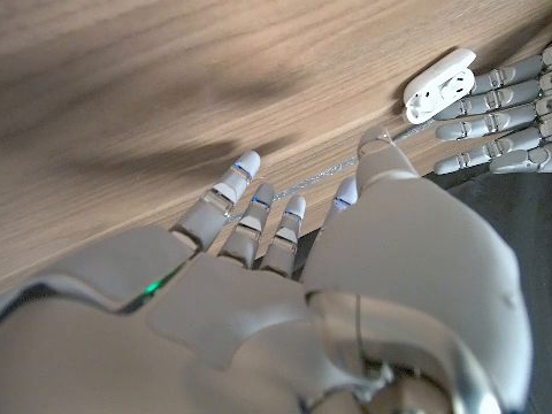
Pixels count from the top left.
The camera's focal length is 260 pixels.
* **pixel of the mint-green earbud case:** not in view
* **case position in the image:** 439,84
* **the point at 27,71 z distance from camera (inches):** 4.2
